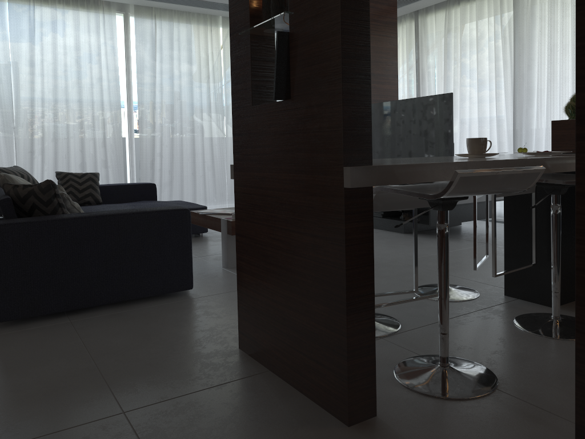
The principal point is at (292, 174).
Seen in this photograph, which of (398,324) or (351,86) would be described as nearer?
(351,86)

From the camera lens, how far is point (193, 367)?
1910mm

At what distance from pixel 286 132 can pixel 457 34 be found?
5016 millimetres

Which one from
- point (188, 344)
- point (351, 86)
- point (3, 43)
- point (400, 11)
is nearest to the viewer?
point (351, 86)

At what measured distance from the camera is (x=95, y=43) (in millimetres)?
5735

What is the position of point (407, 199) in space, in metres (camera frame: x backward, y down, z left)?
(-1.92, 0.09, -0.44)

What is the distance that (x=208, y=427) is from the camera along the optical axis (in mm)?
1486

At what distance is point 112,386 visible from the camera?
1.77 m

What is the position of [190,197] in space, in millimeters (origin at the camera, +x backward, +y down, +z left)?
(-6342, 290, 1282)

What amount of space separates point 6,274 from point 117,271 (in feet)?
1.69

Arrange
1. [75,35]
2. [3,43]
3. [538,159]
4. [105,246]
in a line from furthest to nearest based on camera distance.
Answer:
[75,35] > [3,43] > [105,246] > [538,159]

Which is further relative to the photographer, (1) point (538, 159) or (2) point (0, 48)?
(2) point (0, 48)

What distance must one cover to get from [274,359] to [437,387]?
57 centimetres

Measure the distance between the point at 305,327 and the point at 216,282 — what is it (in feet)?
5.27

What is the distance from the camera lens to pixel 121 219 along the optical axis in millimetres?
2673

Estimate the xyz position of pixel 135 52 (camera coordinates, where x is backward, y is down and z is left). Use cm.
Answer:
(-593, -143, 184)

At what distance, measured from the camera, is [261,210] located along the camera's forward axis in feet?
6.12

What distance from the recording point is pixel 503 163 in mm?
1776

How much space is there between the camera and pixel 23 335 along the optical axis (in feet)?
7.52

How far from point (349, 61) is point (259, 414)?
1100mm

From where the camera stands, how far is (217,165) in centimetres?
654

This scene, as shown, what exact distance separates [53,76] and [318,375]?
502 cm

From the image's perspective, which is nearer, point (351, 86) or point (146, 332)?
point (351, 86)
